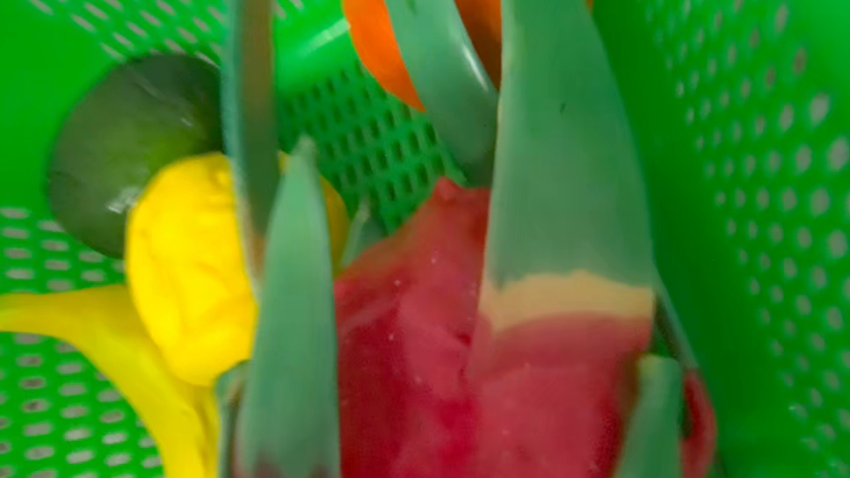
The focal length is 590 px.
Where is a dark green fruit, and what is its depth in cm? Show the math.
Location: (144, 121)
Endpoints: (59, 223), (206, 63)
Apparent span = √((206 - 59)² + (223 - 63)²) = 217 px
Actual span ≈ 7.2 cm
Distance = focal length · actual span / apparent span = 590 · 7.2 / 217 = 19.6 cm
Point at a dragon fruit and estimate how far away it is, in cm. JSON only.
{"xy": [467, 451], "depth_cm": 10.0}
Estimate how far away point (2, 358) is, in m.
0.196
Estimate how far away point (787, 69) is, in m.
0.107
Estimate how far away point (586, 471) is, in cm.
9.6
